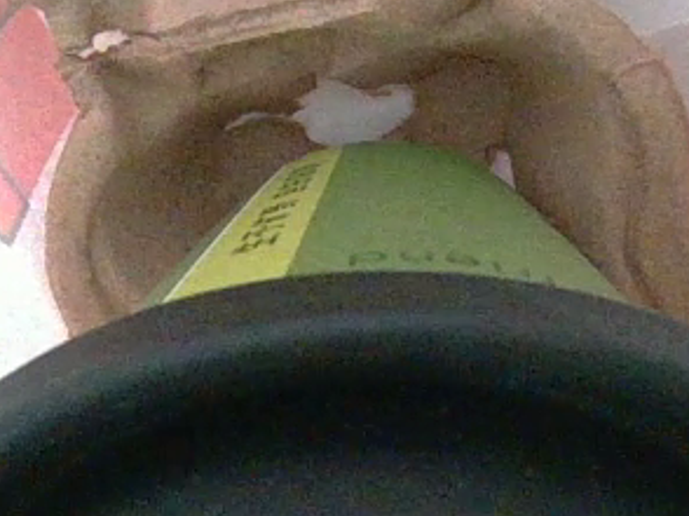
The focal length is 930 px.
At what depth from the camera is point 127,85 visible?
0.447 feet

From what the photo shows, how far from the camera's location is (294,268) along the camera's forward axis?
0.076 metres

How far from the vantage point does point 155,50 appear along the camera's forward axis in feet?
0.433

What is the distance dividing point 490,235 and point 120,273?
78 mm

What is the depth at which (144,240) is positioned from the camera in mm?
151

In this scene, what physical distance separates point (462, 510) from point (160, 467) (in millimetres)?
20

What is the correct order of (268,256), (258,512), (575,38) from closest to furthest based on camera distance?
(258,512) < (268,256) < (575,38)

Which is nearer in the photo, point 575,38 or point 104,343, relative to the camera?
point 104,343

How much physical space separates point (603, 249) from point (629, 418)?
86 millimetres

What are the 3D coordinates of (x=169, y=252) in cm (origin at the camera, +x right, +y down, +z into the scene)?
(-2.9, -0.1, 15.5)

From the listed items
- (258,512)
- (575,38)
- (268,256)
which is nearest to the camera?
(258,512)

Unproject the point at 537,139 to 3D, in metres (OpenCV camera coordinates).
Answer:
(0.030, -0.018, 0.145)

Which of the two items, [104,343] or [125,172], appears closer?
[104,343]

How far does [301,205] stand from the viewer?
0.336 feet

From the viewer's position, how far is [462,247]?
82mm

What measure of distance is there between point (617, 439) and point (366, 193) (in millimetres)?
51

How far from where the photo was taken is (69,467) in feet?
0.203

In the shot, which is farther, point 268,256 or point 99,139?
point 99,139

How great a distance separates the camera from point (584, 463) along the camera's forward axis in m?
0.058

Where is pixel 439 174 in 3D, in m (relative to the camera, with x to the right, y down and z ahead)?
(0.013, -0.011, 0.125)

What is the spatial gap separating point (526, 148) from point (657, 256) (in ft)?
0.088

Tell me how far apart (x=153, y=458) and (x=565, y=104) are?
0.096m

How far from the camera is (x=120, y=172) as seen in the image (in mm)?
141
